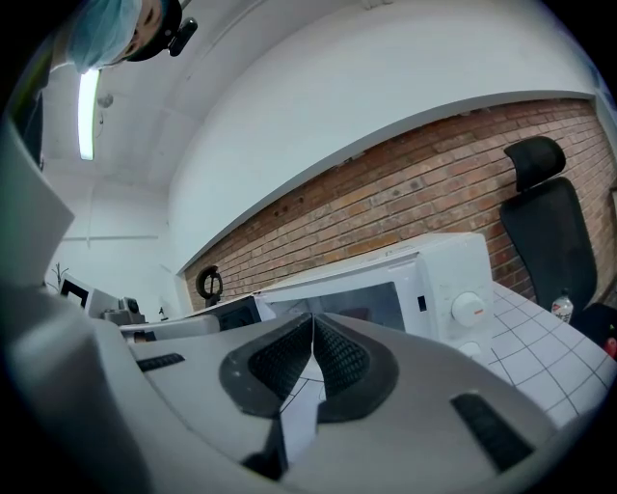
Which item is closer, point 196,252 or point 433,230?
point 433,230

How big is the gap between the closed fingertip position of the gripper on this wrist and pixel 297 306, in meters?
0.384

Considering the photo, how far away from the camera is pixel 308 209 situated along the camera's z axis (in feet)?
2.546

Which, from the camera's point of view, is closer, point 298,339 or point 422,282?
point 298,339

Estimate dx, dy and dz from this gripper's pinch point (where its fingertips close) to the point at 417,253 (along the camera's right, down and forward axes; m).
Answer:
(0.146, -0.039, 0.060)

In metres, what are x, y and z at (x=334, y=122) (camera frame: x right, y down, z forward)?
(0.099, -0.540, 0.536)

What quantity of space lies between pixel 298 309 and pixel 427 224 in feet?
1.964

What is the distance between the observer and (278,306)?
356mm

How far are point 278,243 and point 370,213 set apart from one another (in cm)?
56.8

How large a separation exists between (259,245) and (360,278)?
88.9 centimetres

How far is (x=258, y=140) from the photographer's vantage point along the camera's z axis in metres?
0.770

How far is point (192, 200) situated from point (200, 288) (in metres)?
1.304

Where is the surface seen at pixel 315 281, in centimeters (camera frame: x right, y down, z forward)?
(0.7, 6.7, 24.6)

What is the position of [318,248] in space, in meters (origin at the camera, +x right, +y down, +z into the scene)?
(0.036, 0.030, 0.756)

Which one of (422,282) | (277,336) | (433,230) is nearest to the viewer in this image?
(277,336)

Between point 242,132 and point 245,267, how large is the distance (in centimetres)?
103.8

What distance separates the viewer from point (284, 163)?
670mm

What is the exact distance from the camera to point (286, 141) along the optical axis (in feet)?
2.176

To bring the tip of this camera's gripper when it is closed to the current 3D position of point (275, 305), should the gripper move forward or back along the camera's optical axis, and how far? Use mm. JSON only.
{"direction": "forward", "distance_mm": 239}

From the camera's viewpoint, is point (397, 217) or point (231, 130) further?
point (231, 130)

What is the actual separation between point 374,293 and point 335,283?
0.273 metres

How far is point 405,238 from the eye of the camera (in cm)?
54.7

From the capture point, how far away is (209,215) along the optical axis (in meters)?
1.085

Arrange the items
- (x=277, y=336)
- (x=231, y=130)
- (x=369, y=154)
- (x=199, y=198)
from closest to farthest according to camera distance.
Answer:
(x=277, y=336) → (x=369, y=154) → (x=231, y=130) → (x=199, y=198)

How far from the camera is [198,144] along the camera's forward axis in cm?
135.6

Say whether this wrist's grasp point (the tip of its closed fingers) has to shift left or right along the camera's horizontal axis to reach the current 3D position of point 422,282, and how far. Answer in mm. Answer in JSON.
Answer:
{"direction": "right", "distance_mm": 158}

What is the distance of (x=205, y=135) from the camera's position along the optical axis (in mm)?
1241
